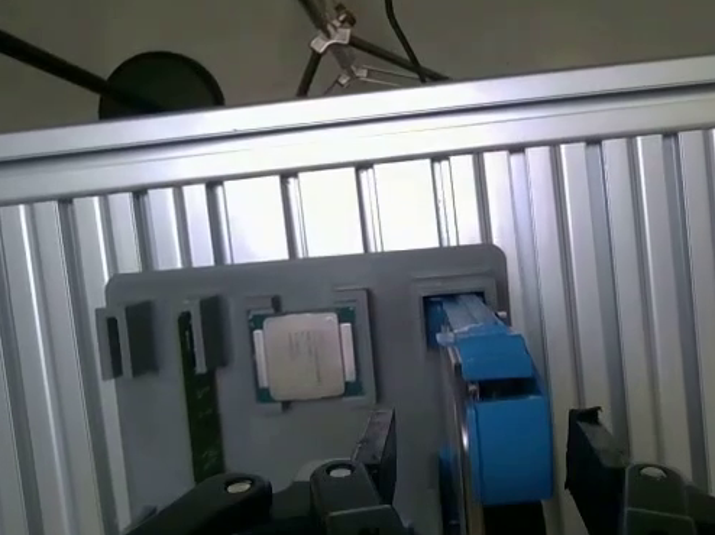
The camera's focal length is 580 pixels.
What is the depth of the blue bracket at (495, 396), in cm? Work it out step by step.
Real size ≈ 2.1 cm
Edge pixels: (466, 405), (542, 382)
Apparent size = √((542 - 466)² + (405 - 382)²) = 79 px
Distance = focal length · real size / apparent size = 580 · 2.1 / 79 = 15.4 cm
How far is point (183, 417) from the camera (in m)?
0.265
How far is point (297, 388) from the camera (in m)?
0.276
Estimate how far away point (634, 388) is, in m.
0.298
